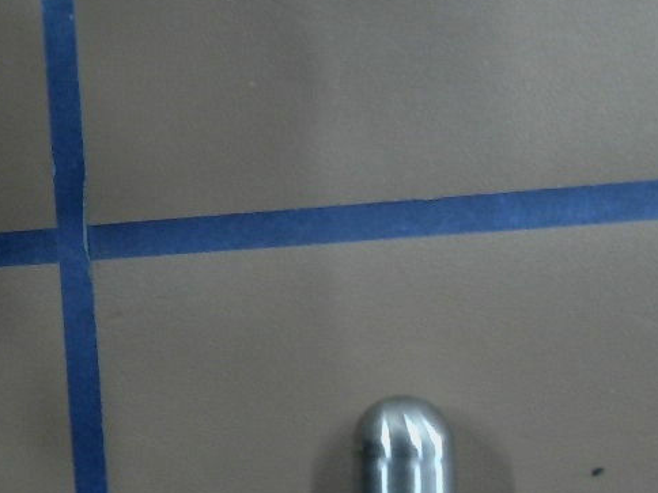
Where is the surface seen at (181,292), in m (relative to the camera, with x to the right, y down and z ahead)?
(-0.040, 0.013, 0.175)

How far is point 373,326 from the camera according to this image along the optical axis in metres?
0.166

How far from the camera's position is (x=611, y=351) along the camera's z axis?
15.4 centimetres

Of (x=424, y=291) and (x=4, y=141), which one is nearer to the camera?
(x=424, y=291)

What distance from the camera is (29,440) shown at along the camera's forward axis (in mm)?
183

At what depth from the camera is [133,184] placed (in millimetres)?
178

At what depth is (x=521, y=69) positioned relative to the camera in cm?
15.9

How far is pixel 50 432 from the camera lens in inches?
7.17

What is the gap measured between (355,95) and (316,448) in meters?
0.094

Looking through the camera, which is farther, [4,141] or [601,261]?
[4,141]

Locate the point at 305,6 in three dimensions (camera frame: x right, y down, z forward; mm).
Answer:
(-6, -64, 169)

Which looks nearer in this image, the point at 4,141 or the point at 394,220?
the point at 394,220

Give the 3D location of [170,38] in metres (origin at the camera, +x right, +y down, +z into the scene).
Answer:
(-0.043, -0.057, 0.176)

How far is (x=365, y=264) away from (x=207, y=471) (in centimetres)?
7.2

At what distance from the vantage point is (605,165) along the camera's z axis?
0.155 m

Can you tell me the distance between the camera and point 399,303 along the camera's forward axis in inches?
6.47

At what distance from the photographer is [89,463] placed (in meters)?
0.180

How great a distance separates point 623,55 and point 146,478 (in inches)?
6.63

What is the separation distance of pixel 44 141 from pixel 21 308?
48mm

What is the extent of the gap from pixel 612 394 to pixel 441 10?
10.7cm
